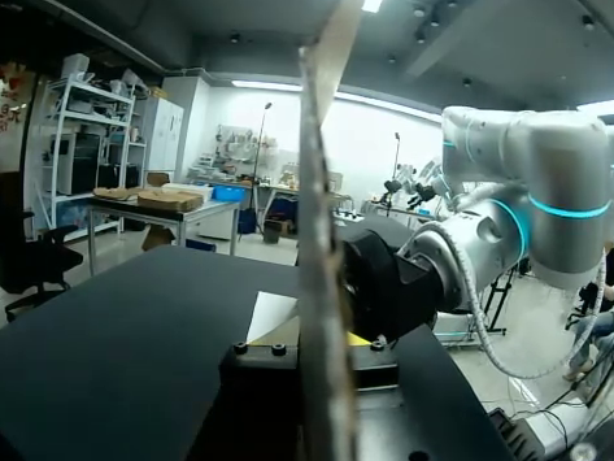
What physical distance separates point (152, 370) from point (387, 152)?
4.972 m

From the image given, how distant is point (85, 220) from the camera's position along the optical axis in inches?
86.28

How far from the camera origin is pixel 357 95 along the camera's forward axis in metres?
4.311

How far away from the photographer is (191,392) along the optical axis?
0.838ft

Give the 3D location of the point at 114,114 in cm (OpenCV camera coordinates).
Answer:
(-225.1, -133.4, 240.3)

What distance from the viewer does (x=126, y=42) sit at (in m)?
2.419

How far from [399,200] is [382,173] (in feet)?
2.556

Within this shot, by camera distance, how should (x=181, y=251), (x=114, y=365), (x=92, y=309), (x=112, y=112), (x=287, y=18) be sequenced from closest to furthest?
(x=114, y=365)
(x=92, y=309)
(x=181, y=251)
(x=112, y=112)
(x=287, y=18)

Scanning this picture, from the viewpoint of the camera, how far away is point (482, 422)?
0.748 ft

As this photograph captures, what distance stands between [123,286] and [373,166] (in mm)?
4693

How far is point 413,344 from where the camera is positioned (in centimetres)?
42.6

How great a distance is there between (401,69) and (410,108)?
87.4 cm

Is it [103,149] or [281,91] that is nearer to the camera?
[103,149]

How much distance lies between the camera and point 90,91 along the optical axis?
5.934ft

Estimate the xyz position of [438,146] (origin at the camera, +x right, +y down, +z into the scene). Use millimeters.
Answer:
(2522, -1612, 4657)

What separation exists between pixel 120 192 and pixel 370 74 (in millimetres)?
4125

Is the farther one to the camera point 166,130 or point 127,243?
point 166,130

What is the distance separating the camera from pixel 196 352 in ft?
1.084

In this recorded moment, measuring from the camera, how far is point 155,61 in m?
3.213

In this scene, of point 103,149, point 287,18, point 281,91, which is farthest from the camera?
point 281,91

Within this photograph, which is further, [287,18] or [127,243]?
[287,18]

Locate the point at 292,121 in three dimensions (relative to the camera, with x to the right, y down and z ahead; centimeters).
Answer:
(-25.2, -191.9, 455.0)

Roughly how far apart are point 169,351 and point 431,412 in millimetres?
355
